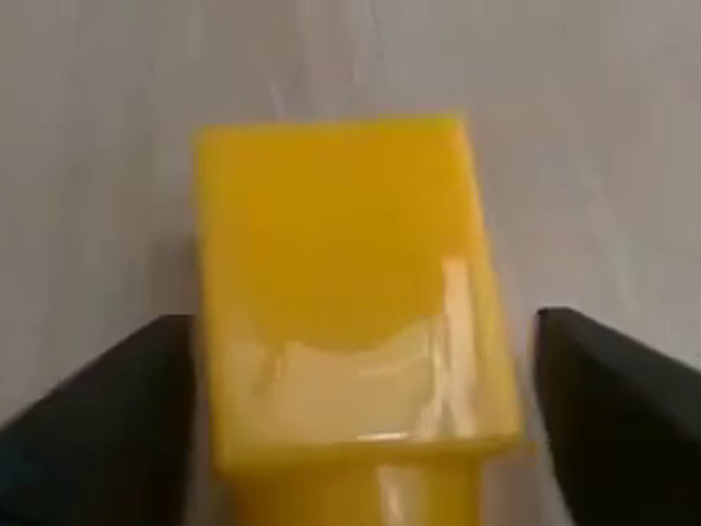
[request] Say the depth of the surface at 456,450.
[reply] around 8.6 cm
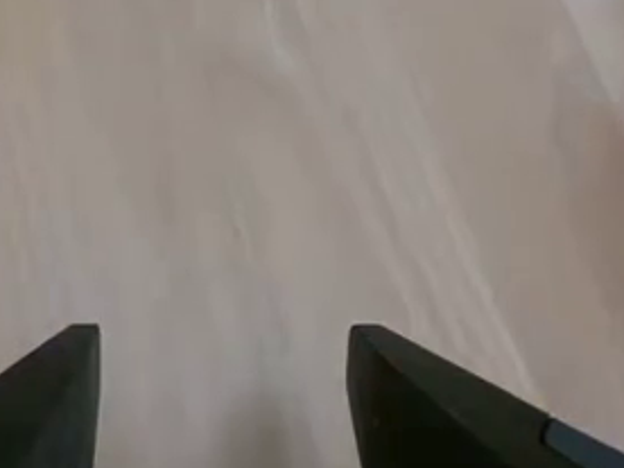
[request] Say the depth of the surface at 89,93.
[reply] around 14.4 cm
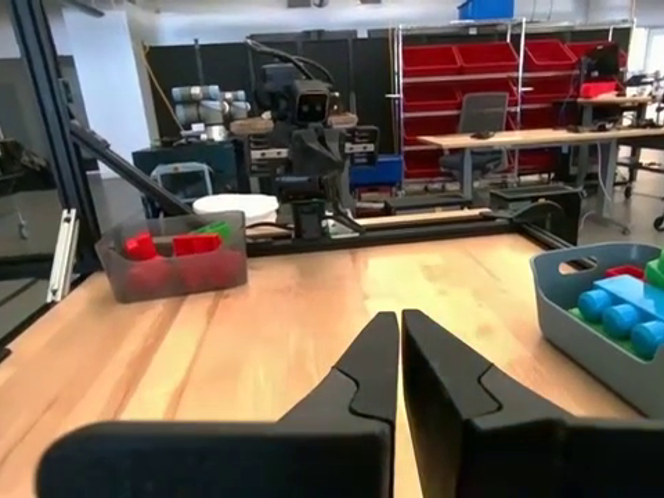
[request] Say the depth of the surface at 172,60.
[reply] around 473.2 cm
